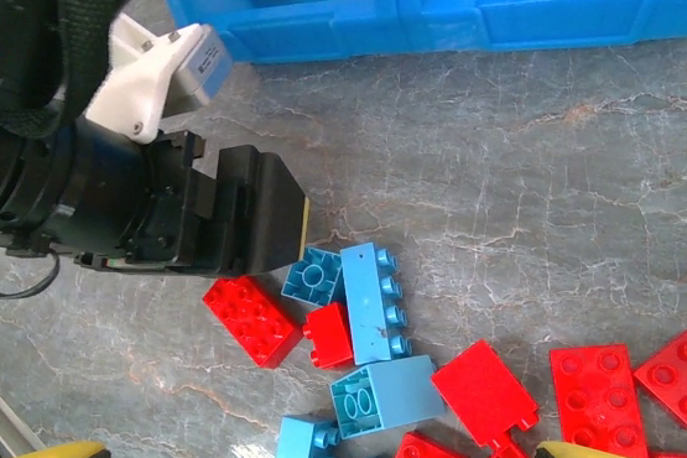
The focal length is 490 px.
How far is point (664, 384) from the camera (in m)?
0.203
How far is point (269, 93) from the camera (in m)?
0.351
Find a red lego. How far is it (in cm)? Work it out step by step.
Location: (256, 322)
Opposite edges: (233, 336), (271, 300)
Apparent size = √((271 - 233)² + (336 - 300)²) = 52 px
Actual size ≈ 3.2 cm
Depth = focal length · actual size / apparent size = 490 · 3.2 / 52 = 30.2 cm
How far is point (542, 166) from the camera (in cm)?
26.2
